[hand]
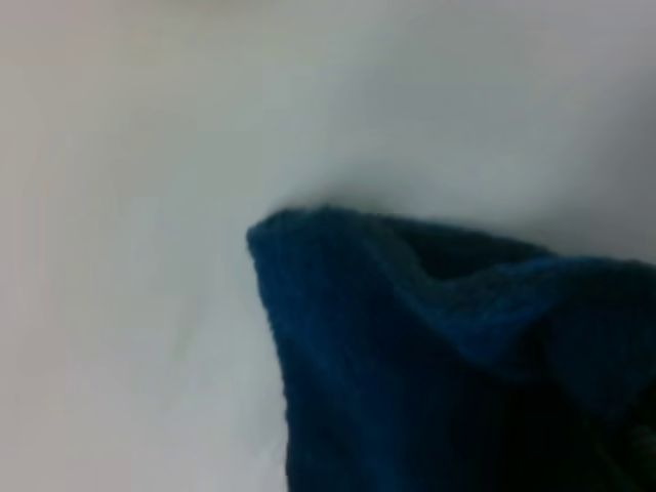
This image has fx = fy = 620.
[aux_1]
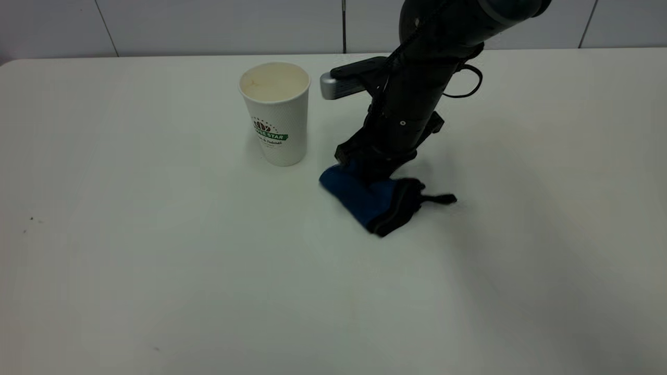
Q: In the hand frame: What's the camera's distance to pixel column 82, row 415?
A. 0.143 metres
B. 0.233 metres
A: A.
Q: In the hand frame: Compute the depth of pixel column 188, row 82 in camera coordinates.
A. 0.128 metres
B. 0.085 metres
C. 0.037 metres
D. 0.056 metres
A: A.
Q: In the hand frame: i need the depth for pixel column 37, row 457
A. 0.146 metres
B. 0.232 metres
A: A.
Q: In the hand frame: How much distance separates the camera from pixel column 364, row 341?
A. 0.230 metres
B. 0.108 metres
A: B.
